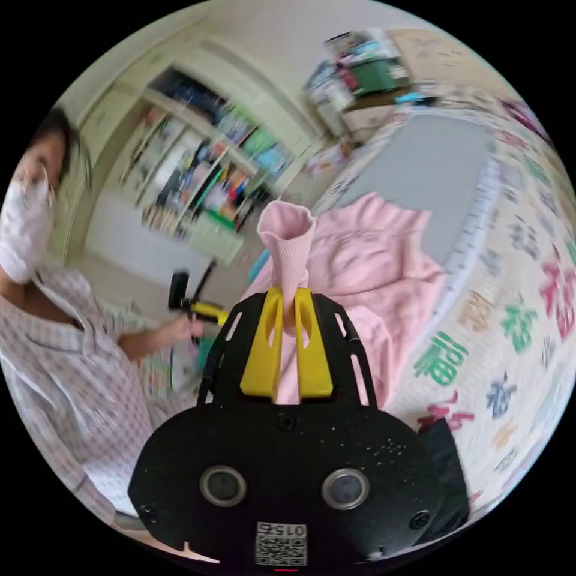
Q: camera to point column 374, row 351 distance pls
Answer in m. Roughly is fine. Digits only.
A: 0.31
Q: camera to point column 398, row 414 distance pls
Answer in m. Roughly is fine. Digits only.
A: 0.24
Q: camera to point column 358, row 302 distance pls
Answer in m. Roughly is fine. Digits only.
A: 0.41
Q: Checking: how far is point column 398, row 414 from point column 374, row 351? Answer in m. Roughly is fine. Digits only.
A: 0.15
